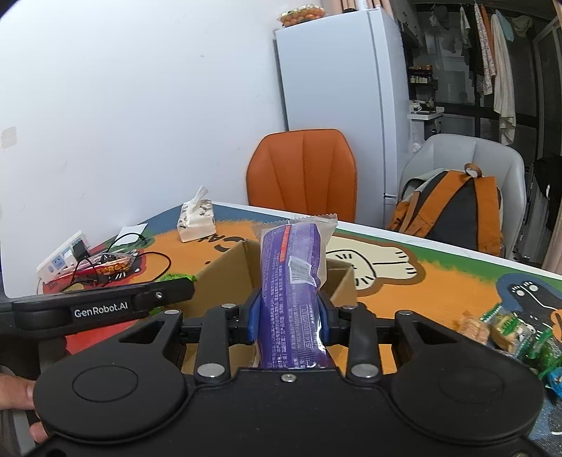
### I'm wondering how far the purple snack pack seen at (x=293, y=277) is from the white refrigerator seen at (x=337, y=88). (Unit: cm) Round it. Spell it out.
one hundred nine centimetres

### How far away from the viewer does the power strip seen at (x=62, y=260) sit? (Unit: cm) Round it. Spell it out.
fifty centimetres

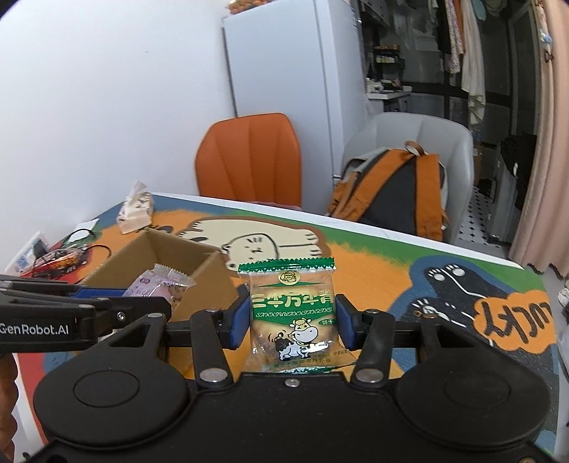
### I'm wondering how far the cow seen at (x=304, y=334) is from the backpack seen at (x=398, y=192). (Unit: cm) Round it. Spell it out.
sixty-four centimetres

### How far away from the viewer does pixel (x=153, y=208) sit? (Unit: cm) Round it. Spell it out.
sixty-nine centimetres

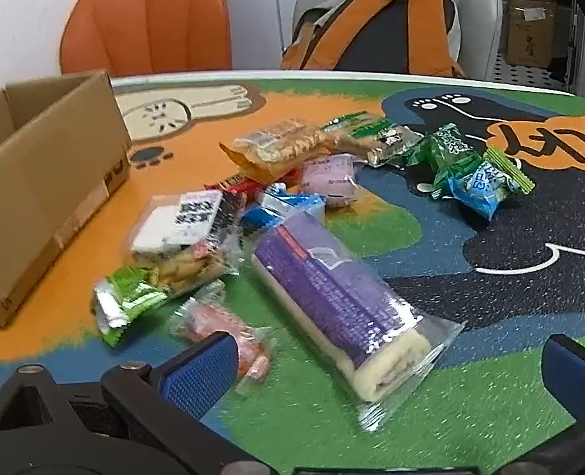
### I'm wondering how far the long purple-wrapped cream roll cake seen at (x=341, y=299) is from the colourful cartoon-printed tabletop seen at (x=565, y=261). (Unit: cm) Round it. Spell it out.
fifteen centimetres

### How far away from the viewer does the colourful cartoon-printed tabletop seen at (x=565, y=261) sit? (Unit: cm) Round it. Spell it out.
twenty-five centimetres

